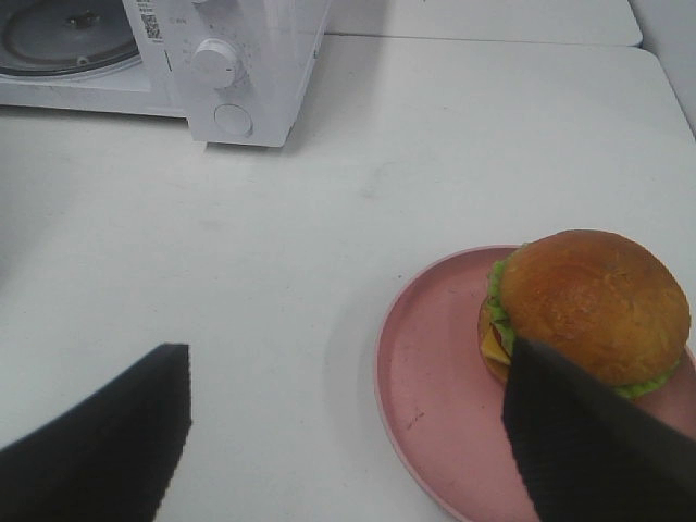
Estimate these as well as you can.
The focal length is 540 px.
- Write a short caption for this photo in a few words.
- Burger on a pink plate
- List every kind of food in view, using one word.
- Burger
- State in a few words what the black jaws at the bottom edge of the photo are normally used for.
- Gripping and holding objects
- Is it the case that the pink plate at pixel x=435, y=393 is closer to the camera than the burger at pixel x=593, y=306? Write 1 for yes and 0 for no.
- 0
